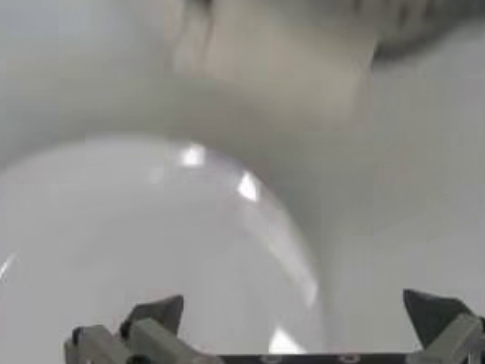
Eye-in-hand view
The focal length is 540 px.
Estimate the camera's range to pixel x=124, y=69. I need it in m.
around 0.428 meters
From pixel x=427, y=235, how far is the plate near x=74, y=279 (m)?
around 0.316 meters
Range to the plate near x=74, y=279 (m)?
around 0.414 meters
What distance separates pixel x=335, y=172 from the camera (m)?
around 0.478 meters
If you measured straight from pixel x=335, y=172 to pixel x=124, y=69 with a ruler, what would you get (m)?
around 0.198 meters
What's the depth to pixel x=363, y=256 (m)?
around 0.486 meters
